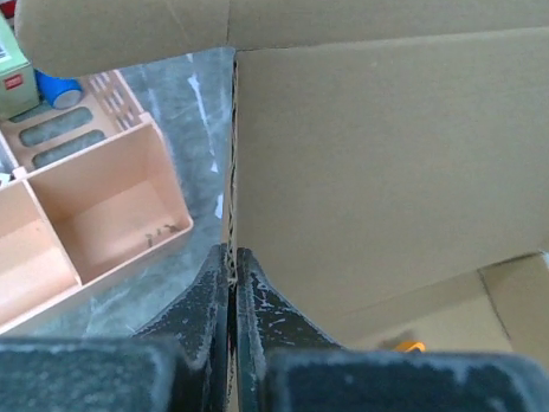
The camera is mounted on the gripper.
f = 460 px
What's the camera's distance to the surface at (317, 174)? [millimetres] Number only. 185
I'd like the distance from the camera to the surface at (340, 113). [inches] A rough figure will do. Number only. 6
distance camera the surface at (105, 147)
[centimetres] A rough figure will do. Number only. 27
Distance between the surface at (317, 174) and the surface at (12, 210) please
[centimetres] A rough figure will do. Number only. 20
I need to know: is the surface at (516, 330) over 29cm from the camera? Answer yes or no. yes
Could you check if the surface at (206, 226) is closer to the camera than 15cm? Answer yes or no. no
